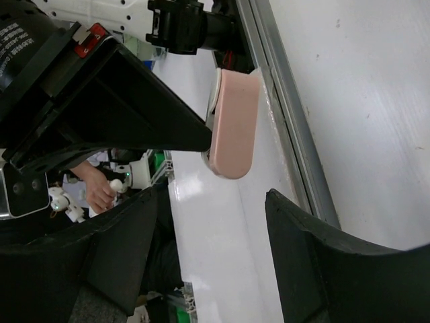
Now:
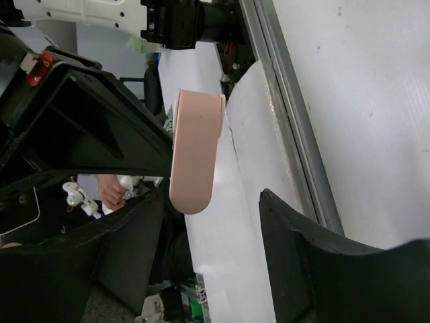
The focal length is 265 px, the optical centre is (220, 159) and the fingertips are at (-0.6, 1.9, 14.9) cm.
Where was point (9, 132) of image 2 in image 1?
[47, 103]
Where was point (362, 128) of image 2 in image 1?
[359, 129]
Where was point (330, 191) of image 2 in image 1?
[328, 192]
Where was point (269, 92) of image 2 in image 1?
[268, 98]
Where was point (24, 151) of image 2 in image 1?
[59, 125]
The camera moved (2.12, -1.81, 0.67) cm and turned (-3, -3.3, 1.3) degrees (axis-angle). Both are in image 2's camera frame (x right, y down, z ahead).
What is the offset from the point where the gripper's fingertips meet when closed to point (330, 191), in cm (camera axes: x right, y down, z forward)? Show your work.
In image 1: (328, 192)
Lens distortion: small
Corrected for the turn = (328, 192) rotated by (3, 3.3, -1.3) degrees = (346, 176)
Parallax in x = 346 − 330 = 16 px
Pixels from centre = 346 − 220 = 126 px
Depth = (focal length × move right − pixels from centre × move ahead) ÷ parallax = (265 × 2.12 − 126 × 0.67) ÷ 16 = (561.8 − 84.42) ÷ 16 = 477.38 ÷ 16 = 29.8 cm
Right of the camera = (x − centre x) × depth ÷ focal length = (330 − 220) × 29.8 ÷ 265 = 12.4 cm
Down from the camera = (y − centre y) × depth ÷ focal length = (191 − 159) × 29.8 ÷ 265 = 3.6 cm
From the fingertips = (right, down, depth) − fingertips = (12.4, 3.6, 29.8) − (-0.6, 1.9, 14.9) = (13.0, 1.7, 14.9) cm
Between the fingers? no
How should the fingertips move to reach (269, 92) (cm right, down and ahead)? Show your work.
In image 1: (268, 98)
Lens distortion: small
Corrected for the turn = (268, 98) rotated by (3, 3.3, -1.3) degrees = (283, 81)
Parallax in x = 283 − 269 = 14 px
Pixels from centre = 283 − 220 = 63 px
Depth = (focal length × move right − pixels from centre × move ahead) ÷ parallax = (265 × 2.12 − 63 × 0.67) ÷ 14 = (561.8 − 42.21) ÷ 14 = 519.59 ÷ 14 = 37.1 cm
Right of the camera = (x − centre x) × depth ÷ focal length = (269 − 220) × 37.1 ÷ 265 = 6.9 cm
Down from the camera = (y − centre y) × depth ÷ focal length = (92 − 159) × 37.1 ÷ 265 = -9.4 cm
From the fingertips = (right, down, depth) − fingertips = (6.9, -9.4, 37.1) − (-0.6, 1.9, 14.9) = (7.5, -11.3, 22.2) cm
Between the fingers? no
